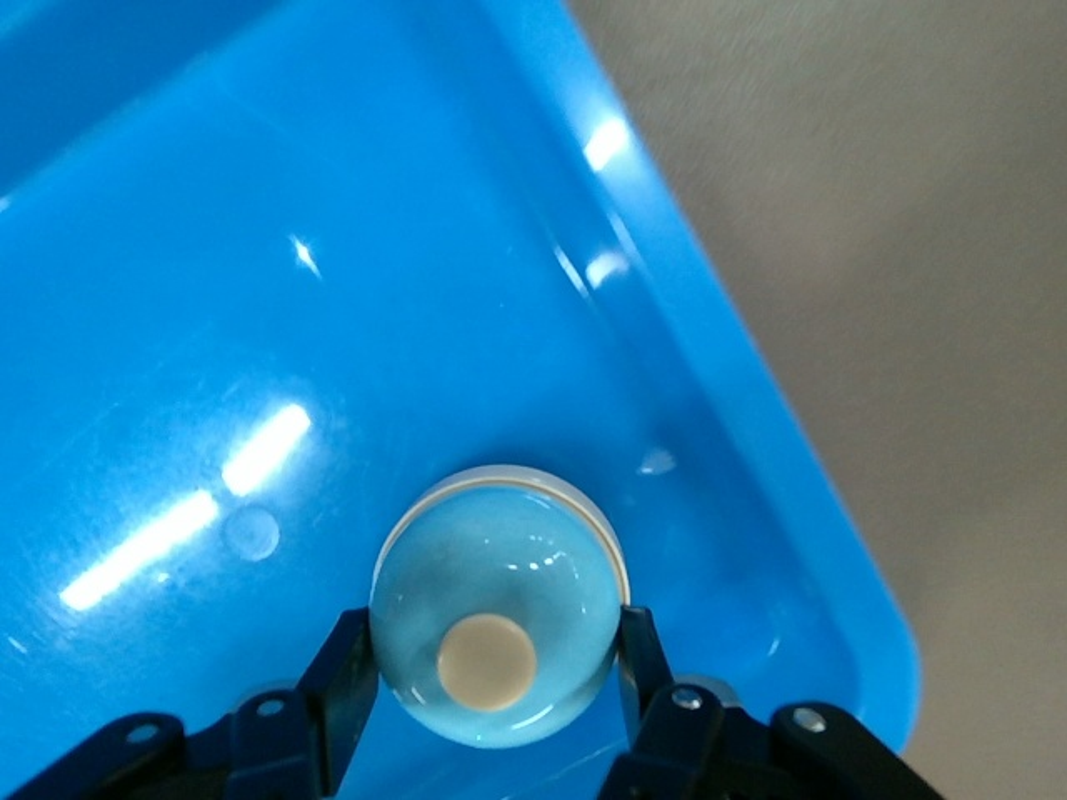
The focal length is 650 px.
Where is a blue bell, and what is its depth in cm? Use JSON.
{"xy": [499, 625], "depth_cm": 12.3}
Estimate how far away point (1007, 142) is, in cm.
16.6
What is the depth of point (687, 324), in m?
0.142
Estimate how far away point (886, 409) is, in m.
0.178
